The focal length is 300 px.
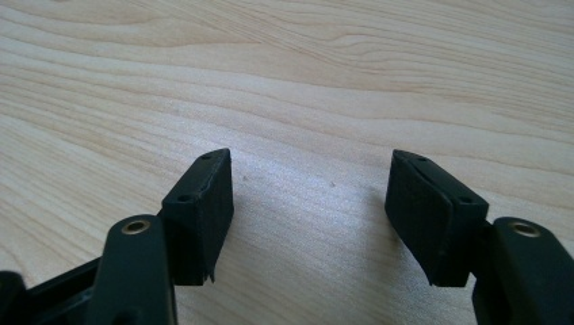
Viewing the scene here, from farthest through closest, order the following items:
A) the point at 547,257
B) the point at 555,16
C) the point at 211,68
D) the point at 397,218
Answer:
the point at 555,16
the point at 211,68
the point at 397,218
the point at 547,257

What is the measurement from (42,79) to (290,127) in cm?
12.0

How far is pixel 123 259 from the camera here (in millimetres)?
54

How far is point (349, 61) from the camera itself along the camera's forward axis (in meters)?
0.14

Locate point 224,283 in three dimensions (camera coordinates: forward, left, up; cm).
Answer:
(9.4, 2.0, -3.9)

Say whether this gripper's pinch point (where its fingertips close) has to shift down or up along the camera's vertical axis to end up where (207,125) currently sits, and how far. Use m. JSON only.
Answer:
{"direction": "up", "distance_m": 0.022}

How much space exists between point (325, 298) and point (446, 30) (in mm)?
149

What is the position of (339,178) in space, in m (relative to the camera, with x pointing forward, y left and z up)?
(0.113, -0.020, -0.006)

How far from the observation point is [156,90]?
134 mm

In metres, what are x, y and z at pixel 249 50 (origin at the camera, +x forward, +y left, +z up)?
(0.147, 0.018, 0.056)

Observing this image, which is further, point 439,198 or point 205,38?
point 205,38

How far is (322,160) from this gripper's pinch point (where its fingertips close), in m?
0.01

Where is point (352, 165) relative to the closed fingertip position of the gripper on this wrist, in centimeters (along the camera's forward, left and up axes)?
(0.3, -1.7, 0.5)

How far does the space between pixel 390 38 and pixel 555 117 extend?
0.08 metres

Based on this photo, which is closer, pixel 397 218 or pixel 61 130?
pixel 397 218

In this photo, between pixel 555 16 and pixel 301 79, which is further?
pixel 555 16

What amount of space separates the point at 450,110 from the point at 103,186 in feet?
0.48

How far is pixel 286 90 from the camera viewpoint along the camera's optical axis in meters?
0.14

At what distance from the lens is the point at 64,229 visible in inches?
4.03

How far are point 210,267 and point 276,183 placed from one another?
1.83 inches

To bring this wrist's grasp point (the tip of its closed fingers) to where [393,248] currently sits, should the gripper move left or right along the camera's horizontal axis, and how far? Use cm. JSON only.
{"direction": "right", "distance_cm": 2.7}

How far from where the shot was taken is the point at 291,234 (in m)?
0.10

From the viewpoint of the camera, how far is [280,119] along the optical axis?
0.13 m

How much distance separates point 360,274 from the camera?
95mm

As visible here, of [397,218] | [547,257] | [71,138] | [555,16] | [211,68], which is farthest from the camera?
[555,16]

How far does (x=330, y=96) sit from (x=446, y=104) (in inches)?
2.02

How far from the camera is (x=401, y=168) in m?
0.08
